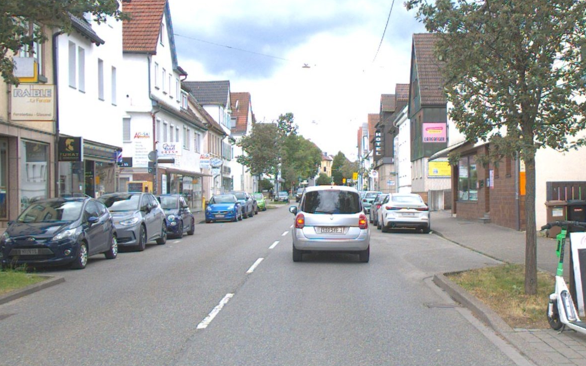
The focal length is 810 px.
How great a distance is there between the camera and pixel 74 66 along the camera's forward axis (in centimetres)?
2980

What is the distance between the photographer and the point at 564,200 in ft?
79.9

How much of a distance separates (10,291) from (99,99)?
2075 cm

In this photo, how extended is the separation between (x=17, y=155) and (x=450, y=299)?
16.9 m

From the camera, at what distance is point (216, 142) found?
68.6 meters

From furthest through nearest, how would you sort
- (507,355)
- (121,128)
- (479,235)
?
(121,128), (479,235), (507,355)

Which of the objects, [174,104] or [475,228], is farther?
[174,104]

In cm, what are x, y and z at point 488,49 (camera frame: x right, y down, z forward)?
(286, -186, 1162)

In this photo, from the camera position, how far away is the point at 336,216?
53.9 feet

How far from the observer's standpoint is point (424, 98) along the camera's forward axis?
54494mm

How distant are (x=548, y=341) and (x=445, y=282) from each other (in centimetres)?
494

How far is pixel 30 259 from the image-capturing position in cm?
1654

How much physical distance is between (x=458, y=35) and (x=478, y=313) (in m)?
4.22

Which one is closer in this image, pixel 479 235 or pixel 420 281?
pixel 420 281

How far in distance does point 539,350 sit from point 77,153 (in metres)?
22.7

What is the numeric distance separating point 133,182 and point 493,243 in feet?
81.9

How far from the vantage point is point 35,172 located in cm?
2752

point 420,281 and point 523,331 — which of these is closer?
point 523,331

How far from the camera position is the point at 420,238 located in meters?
27.2

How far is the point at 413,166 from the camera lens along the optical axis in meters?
61.3

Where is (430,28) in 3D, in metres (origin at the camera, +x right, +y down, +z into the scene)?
(2.14, -2.31, 12.49)

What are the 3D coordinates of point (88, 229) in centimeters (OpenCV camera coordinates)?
(-433, 94, 1741)

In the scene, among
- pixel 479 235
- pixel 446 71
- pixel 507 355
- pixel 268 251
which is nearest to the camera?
pixel 507 355
